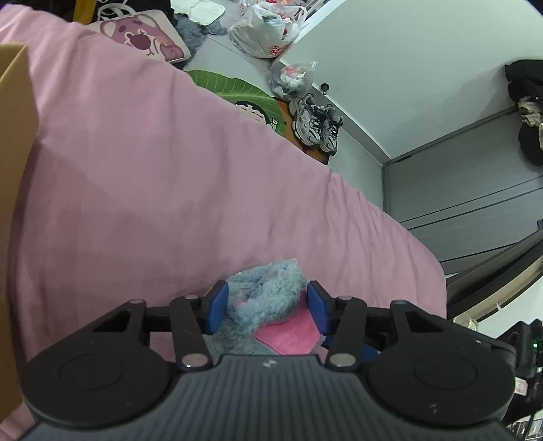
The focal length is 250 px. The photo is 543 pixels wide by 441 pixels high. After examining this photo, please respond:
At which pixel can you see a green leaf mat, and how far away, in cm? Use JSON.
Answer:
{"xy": [231, 88], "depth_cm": 86.8}

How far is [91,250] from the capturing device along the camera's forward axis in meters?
0.14

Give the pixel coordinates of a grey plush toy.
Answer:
(268, 299)

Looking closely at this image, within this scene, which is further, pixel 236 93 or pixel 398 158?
pixel 398 158

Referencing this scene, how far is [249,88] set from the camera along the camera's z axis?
3.036 feet

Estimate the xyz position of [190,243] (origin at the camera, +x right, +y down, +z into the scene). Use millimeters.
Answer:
(-59, 12, 185)

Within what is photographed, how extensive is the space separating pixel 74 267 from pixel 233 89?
93.5 cm

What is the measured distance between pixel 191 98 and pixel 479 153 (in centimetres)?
135.4

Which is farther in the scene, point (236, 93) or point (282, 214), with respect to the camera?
point (236, 93)

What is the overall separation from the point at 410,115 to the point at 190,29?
1.16 m

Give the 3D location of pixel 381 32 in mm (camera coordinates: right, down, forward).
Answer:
(472, -820, 747)

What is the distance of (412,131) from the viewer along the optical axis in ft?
3.86

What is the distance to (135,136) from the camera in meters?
0.17

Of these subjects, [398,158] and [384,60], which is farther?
[398,158]

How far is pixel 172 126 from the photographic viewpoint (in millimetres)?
191

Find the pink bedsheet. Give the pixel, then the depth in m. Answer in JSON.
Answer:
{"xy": [153, 176], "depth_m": 0.177}

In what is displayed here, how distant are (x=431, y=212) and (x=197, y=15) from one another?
1.50 m

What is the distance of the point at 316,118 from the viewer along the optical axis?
97.1 cm

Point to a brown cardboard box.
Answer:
[14,142]

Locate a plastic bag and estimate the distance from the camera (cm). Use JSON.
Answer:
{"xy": [265, 34], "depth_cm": 85.3}

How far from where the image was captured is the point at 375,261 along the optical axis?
0.32 metres

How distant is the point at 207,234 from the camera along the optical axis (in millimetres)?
196

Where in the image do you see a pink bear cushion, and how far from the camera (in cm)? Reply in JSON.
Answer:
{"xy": [143, 41], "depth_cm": 56.6}
